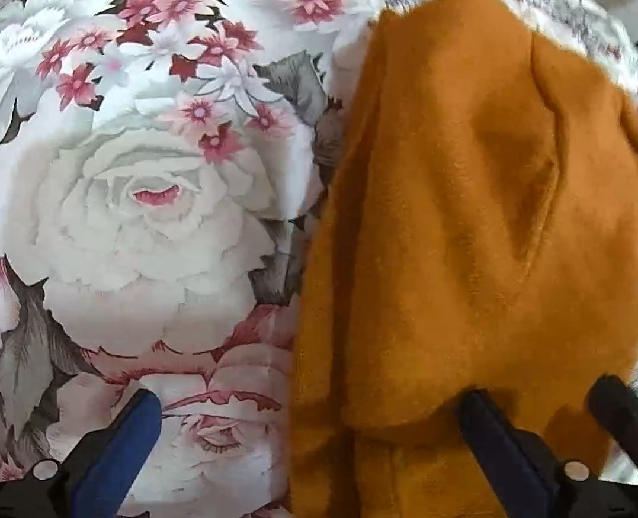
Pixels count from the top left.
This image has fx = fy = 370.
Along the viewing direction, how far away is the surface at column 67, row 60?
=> about 9.2cm
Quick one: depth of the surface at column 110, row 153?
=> about 9.7cm
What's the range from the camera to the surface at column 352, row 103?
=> about 12.1cm
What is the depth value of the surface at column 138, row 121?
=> about 10.1cm
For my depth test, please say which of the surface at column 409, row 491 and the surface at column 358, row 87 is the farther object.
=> the surface at column 358, row 87
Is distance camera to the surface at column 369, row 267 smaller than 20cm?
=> yes
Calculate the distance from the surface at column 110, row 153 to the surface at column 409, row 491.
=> about 13.6cm
